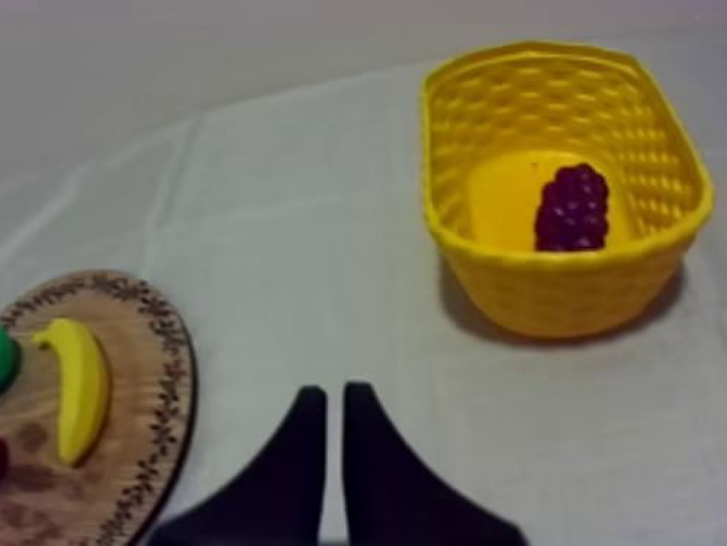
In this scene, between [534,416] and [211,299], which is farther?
[211,299]

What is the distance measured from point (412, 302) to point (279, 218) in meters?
0.15

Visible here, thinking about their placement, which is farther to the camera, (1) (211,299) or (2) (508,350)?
(1) (211,299)

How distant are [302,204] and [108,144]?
1.066 ft

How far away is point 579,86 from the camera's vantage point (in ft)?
1.40

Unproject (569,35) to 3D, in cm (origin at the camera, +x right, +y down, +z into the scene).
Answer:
(24.2, -27.8, 59.0)

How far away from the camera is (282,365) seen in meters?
0.40

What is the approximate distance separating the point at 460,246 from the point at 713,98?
41.0cm

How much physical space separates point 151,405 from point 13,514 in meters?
0.15

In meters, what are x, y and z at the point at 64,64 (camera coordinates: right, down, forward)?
(-0.359, -0.252, 0.578)

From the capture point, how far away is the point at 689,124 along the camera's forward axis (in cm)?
47.2

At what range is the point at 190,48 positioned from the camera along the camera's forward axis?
0.58 m

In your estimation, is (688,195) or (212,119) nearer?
(688,195)

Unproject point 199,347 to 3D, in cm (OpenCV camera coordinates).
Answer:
(-12.6, 5.8, 42.1)

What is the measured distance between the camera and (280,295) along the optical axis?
1.436 ft

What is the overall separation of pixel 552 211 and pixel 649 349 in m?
0.12

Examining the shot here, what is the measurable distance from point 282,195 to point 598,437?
34.1 centimetres

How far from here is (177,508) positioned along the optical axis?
0.34 metres

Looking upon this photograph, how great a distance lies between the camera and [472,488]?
0.31 meters

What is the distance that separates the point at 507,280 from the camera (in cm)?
30.2

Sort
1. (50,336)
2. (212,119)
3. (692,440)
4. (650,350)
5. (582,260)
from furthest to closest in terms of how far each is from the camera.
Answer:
(212,119)
(50,336)
(650,350)
(692,440)
(582,260)

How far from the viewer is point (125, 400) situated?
39.4 cm

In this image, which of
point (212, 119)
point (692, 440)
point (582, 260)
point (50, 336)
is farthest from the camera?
point (212, 119)
